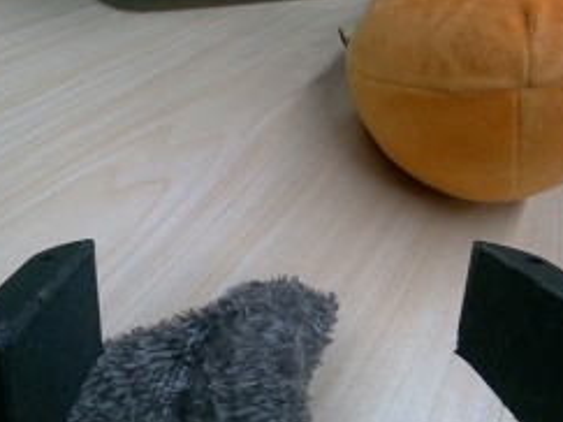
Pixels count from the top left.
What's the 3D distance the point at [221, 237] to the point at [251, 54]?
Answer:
My estimate is 146 mm.
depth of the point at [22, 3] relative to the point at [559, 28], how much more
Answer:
Close to 109 mm.
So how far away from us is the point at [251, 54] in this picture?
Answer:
Roughly 301 mm.
